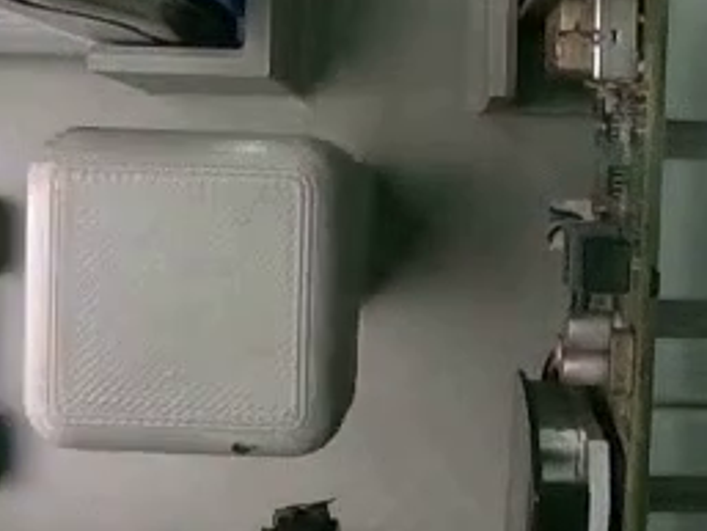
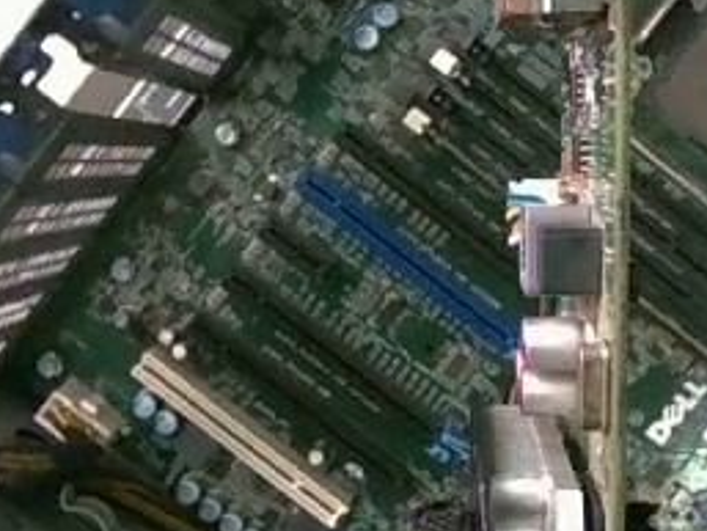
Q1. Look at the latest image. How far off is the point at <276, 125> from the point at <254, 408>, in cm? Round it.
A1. 10

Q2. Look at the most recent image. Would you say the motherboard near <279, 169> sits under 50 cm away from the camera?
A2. Yes

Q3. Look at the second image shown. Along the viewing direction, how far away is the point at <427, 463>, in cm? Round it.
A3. 38

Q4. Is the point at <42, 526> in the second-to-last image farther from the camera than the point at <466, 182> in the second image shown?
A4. No

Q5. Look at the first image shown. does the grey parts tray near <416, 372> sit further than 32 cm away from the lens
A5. No

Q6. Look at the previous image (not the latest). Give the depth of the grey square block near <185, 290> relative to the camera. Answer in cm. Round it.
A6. 10

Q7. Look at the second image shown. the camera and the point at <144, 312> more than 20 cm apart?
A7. Yes

